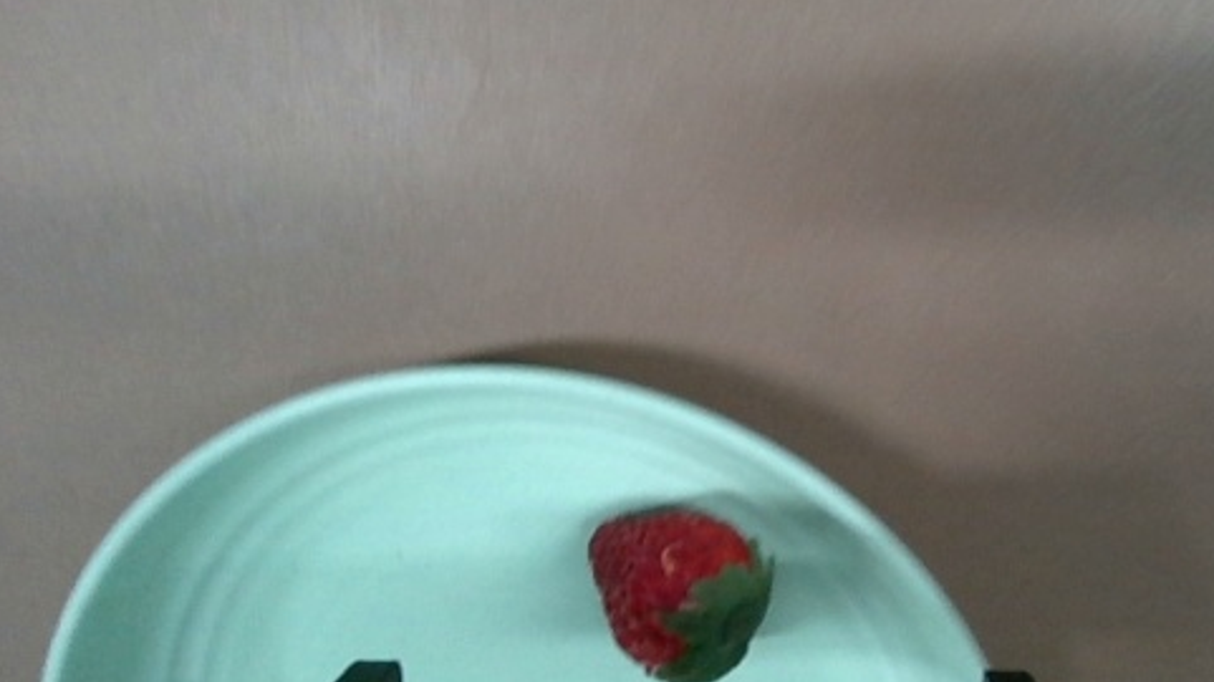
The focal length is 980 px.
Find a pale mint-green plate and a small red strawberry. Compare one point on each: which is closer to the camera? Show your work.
Pale mint-green plate: pixel (402, 519), depth ≈ 20.2 cm
Small red strawberry: pixel (682, 582), depth ≈ 18.0 cm
Depths: 18.0 < 20.2
Closer: small red strawberry
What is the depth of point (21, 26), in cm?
18.6
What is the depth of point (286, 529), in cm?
20.2
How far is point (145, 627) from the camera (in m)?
0.20
